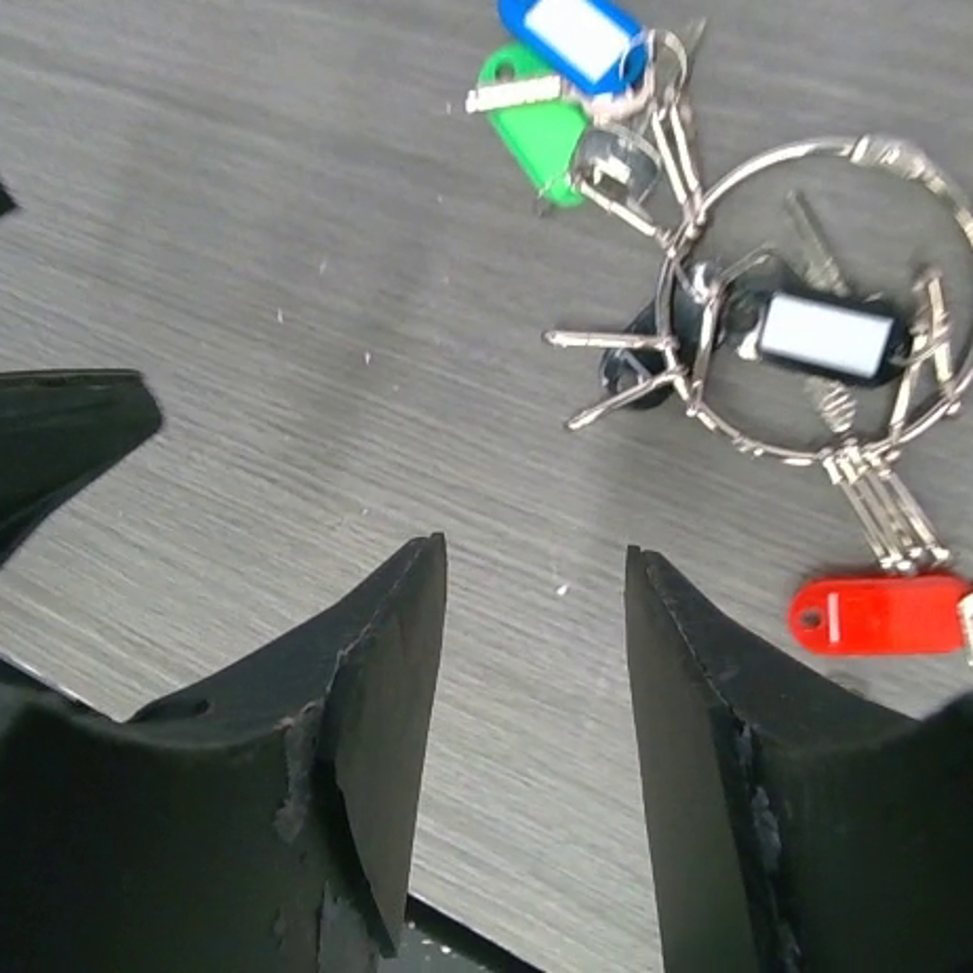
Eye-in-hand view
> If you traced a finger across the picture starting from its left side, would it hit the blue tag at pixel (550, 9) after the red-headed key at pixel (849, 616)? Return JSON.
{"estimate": "no"}
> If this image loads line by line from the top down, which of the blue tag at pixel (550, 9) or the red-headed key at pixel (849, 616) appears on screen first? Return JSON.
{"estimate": "the blue tag"}
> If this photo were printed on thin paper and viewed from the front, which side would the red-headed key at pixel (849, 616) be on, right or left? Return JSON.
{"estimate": "right"}
